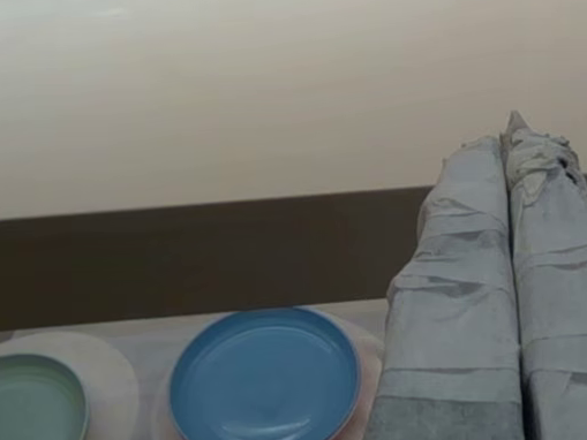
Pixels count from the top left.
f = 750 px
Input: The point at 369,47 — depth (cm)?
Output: 49.5 centimeters
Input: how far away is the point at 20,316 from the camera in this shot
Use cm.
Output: 46.1 centimeters
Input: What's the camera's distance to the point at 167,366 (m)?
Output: 0.834 meters
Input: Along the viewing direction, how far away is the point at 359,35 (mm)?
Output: 510 millimeters
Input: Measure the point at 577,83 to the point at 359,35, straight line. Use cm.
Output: 15.5 centimeters
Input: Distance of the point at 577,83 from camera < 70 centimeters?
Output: yes
